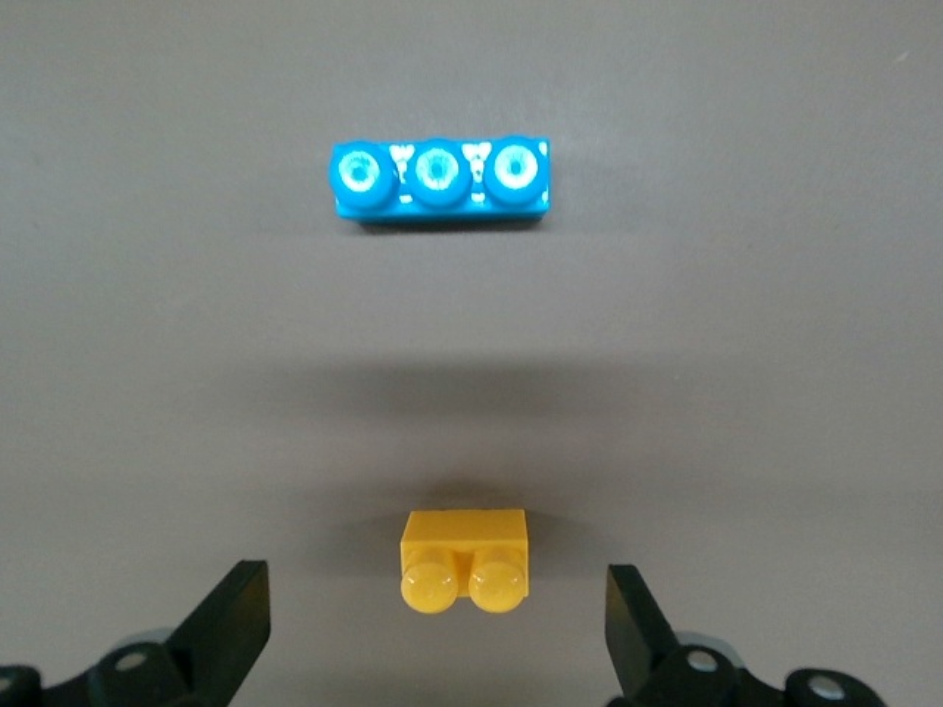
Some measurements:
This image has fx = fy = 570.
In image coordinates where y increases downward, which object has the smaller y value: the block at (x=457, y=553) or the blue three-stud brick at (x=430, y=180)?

the blue three-stud brick

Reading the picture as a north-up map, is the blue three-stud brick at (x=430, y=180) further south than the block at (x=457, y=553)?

no

